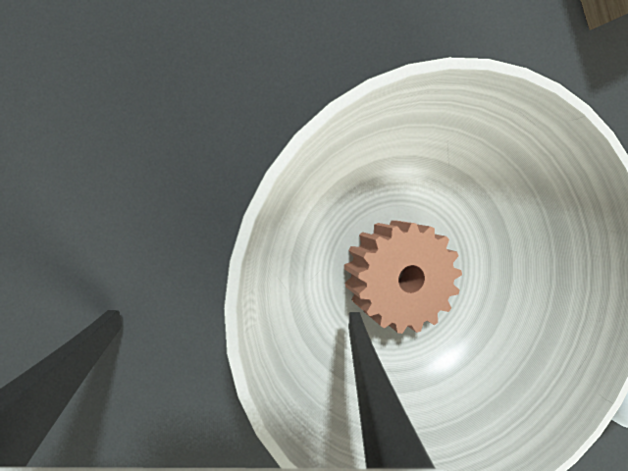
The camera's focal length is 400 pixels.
Estimate, in the real 3D scene, the distance from the gear seen at (415, 282) to the surface at (270, 68). Measure in centimetres.
Answer: 10.2 cm
Estimate, in the real 3D scene, the distance from the surface at (67, 141) to the bowl seen at (518, 259). Measure in centimetres.
Answer: 18.3 cm
Estimate, in the real 3D scene, the distance from the surface at (417, 200) to the surface at (324, 242). Measure in centimetres.
Answer: 4.4 cm
